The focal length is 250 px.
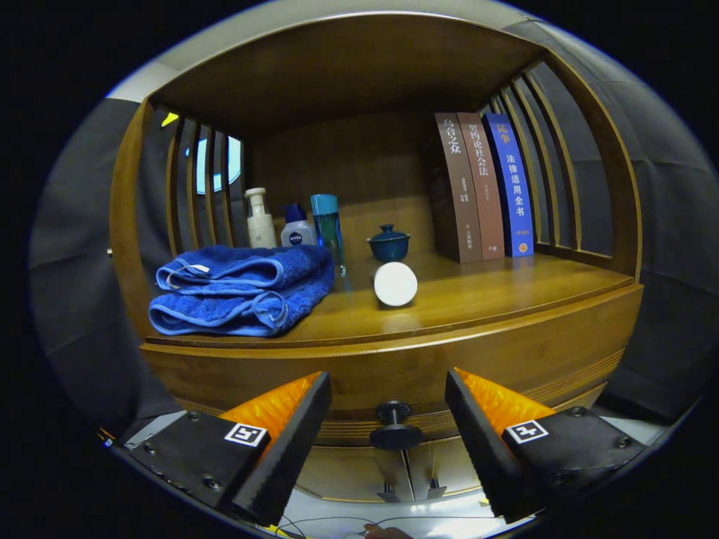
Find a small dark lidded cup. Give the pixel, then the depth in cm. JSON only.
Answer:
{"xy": [387, 242], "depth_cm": 36.5}

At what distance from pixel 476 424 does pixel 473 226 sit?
0.300m

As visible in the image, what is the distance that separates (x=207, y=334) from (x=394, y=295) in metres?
0.176

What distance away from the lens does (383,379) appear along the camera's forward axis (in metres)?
0.147

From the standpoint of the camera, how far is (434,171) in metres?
0.375

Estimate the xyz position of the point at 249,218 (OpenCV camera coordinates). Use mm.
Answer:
(-186, -97, 374)

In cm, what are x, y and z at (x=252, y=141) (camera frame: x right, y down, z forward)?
(-26.0, -34.3, 45.8)

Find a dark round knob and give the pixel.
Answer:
(394, 429)

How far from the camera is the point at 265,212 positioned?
38.3cm

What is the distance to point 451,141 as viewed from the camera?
286mm

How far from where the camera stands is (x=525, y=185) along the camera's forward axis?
27.9 cm

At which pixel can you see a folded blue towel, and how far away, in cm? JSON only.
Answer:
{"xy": [243, 287], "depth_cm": 18.9}

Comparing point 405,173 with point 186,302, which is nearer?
point 186,302

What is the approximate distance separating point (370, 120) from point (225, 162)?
30.9 cm

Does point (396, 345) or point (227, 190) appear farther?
point (227, 190)

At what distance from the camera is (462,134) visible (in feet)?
0.921

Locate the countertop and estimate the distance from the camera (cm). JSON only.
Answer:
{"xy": [500, 292], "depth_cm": 19.1}

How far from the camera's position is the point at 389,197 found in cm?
46.6

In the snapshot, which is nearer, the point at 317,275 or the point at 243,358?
the point at 243,358

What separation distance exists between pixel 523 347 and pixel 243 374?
0.681 feet

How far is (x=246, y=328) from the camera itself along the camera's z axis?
17.9cm
